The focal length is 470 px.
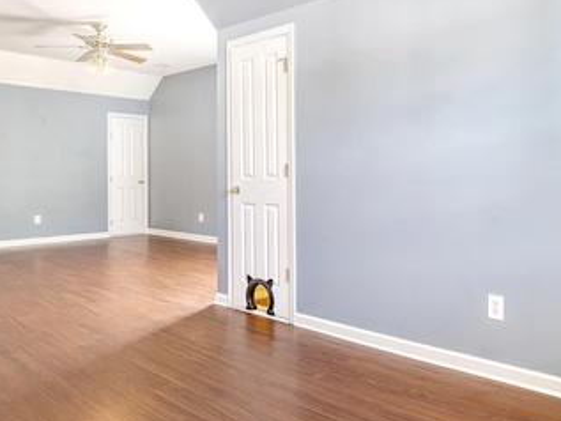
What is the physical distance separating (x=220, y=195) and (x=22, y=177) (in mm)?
5039

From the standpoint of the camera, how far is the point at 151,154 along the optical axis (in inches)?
353

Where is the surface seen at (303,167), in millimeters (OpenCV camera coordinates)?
(178, -333, 3455)

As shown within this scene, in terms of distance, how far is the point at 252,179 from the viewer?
3816 millimetres

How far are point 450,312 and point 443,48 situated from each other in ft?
5.06

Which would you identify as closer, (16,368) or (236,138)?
(16,368)

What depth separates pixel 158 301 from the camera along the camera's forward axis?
4.23 metres

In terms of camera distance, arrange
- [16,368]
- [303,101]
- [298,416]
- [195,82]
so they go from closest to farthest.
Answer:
[298,416], [16,368], [303,101], [195,82]

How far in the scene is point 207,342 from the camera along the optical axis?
126 inches

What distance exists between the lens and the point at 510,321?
2.52 meters

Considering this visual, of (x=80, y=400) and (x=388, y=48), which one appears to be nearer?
(x=80, y=400)

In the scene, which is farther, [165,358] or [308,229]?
[308,229]

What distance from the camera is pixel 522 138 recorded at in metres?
2.40

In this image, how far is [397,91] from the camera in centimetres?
290

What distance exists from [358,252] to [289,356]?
80 centimetres

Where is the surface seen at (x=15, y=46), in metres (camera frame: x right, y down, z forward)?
(-3.66, -2.28, 6.41)

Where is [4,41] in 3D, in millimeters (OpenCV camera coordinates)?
(-3658, -2266, 6160)

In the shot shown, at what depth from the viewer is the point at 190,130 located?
8.10 m

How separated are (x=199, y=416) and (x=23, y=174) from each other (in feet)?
22.0

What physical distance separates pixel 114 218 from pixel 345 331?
6.46 m

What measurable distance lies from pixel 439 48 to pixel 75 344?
2.96m

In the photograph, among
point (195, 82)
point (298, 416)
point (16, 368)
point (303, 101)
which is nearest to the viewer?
point (298, 416)

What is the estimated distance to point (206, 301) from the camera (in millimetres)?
4232
